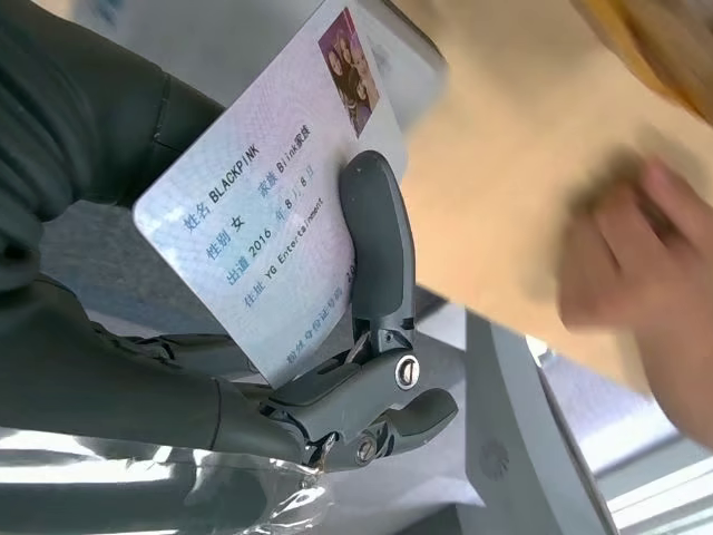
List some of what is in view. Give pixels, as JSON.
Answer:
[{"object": "ID card", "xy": [261, 213]}]

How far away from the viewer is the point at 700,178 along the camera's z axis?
0.310m

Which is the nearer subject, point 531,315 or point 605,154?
point 605,154

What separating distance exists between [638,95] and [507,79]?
8.2 centimetres

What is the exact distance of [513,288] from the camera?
0.356 m

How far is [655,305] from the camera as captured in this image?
284 millimetres

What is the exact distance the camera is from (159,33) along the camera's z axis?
0.175 m

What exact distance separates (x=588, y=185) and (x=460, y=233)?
0.085m

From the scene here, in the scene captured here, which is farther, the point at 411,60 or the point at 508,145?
the point at 508,145

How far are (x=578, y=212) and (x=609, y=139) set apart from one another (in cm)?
5.3

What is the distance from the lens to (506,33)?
22.4 centimetres

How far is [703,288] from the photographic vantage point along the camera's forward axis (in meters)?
0.282

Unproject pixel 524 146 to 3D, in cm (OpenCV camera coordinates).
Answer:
(9.6, -6.9, 27.0)

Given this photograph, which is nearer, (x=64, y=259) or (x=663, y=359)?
(x=663, y=359)

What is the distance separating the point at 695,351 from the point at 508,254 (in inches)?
6.19

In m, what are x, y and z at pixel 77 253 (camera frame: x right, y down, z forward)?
(-0.666, -0.033, 1.166)

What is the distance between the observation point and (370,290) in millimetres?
130

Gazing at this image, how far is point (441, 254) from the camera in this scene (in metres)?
0.318
